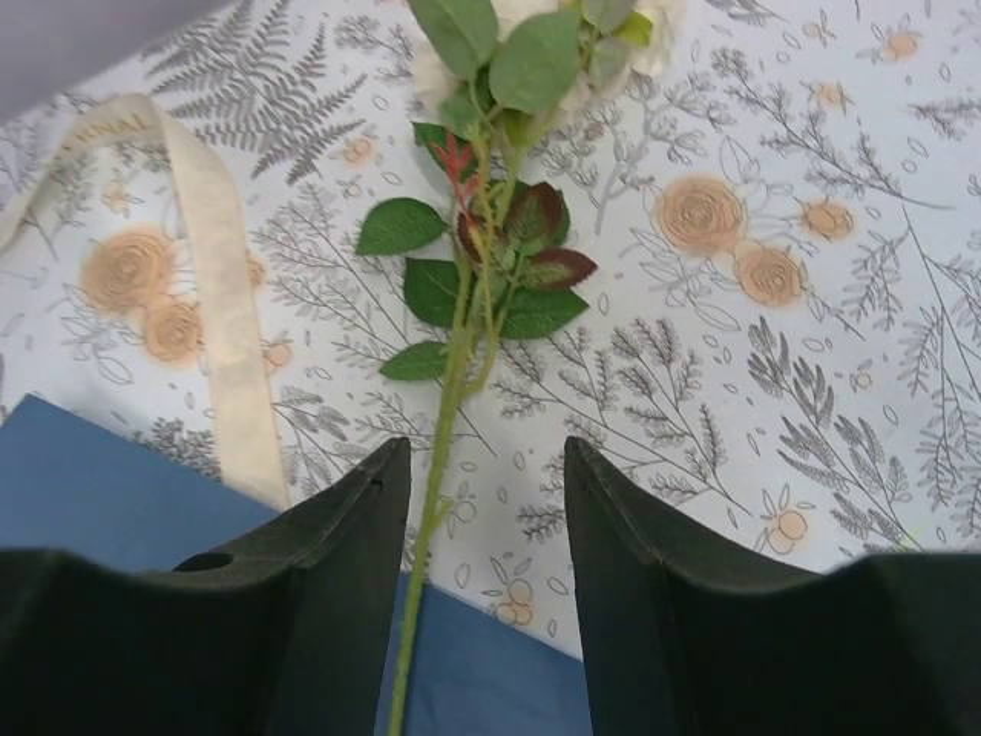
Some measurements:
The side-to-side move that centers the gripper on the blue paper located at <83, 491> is 6.2in to the left.
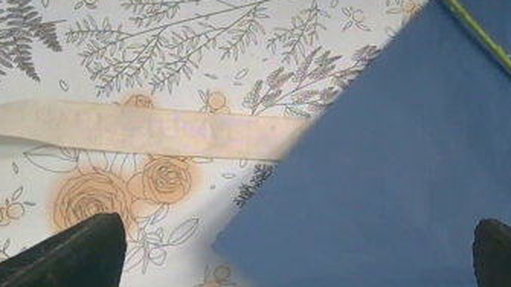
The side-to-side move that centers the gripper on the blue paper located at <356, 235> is 1.3in to the right.
